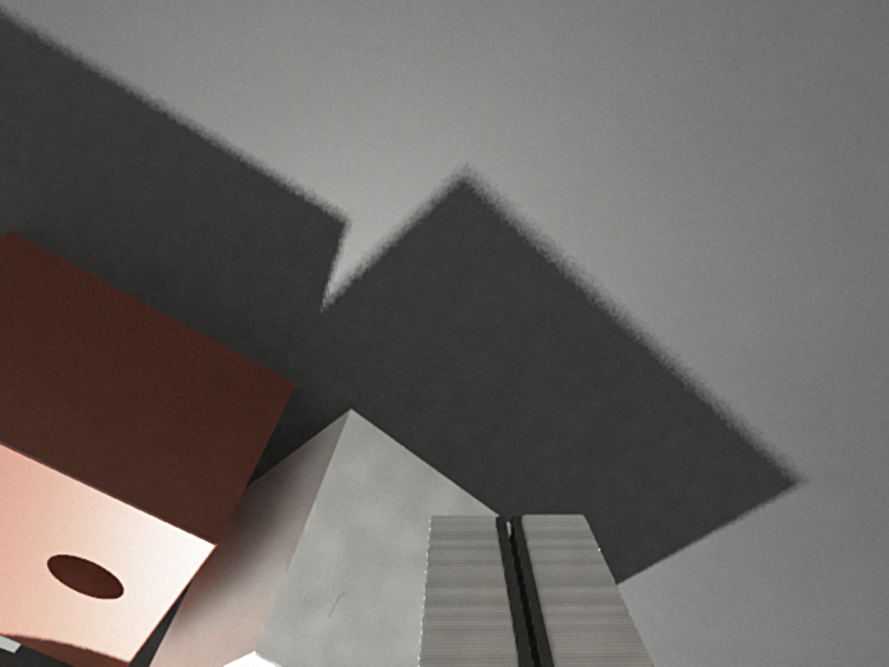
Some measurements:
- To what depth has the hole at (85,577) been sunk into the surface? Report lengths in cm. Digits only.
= 0.7
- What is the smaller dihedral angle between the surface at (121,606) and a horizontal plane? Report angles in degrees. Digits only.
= 1
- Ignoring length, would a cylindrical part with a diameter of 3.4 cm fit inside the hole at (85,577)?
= nope
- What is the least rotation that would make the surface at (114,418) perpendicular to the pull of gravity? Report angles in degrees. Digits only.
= 90
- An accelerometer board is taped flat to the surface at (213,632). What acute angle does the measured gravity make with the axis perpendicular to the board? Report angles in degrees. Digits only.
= 90
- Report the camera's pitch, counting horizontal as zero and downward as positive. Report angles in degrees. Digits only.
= 49
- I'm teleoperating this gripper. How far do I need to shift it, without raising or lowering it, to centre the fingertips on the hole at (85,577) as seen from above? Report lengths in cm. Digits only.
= 14.7
